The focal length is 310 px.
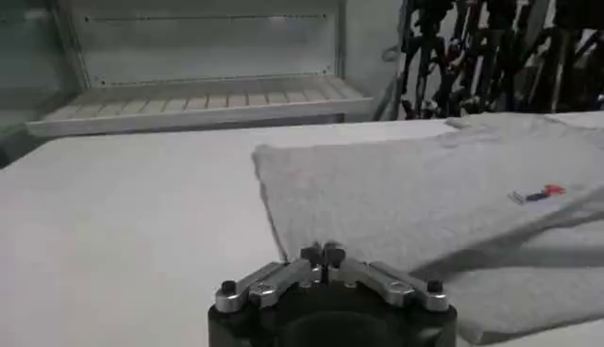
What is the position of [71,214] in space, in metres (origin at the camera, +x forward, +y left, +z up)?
(0.322, 0.242, -0.039)

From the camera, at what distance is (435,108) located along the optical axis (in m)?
1.031

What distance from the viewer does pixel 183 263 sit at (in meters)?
0.263

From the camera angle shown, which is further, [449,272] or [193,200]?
[193,200]

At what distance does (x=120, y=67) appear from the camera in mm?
1087

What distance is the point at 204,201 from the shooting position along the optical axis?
1.132ft

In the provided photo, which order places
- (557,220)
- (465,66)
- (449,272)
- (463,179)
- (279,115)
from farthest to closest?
(465,66), (279,115), (463,179), (557,220), (449,272)

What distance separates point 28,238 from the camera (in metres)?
0.290

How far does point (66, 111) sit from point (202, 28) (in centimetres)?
50.7

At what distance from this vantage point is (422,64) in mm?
1027

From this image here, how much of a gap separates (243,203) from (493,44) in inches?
46.27

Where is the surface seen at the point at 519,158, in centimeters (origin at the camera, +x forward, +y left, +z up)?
(43.6, -30.6, 2.6)

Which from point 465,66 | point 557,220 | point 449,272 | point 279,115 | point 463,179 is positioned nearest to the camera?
point 449,272

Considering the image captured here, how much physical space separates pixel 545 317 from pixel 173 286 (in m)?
0.267

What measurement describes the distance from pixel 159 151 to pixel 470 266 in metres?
0.421

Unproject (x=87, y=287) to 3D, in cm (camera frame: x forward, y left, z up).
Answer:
(24.0, 16.8, -8.5)

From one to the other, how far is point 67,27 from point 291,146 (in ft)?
3.316

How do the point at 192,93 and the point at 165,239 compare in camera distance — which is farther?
the point at 192,93

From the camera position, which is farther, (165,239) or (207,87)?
(207,87)

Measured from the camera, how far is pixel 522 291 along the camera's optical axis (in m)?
0.232

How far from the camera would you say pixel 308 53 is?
3.907ft

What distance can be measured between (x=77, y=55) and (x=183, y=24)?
0.365m

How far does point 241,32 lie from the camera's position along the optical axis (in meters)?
1.113
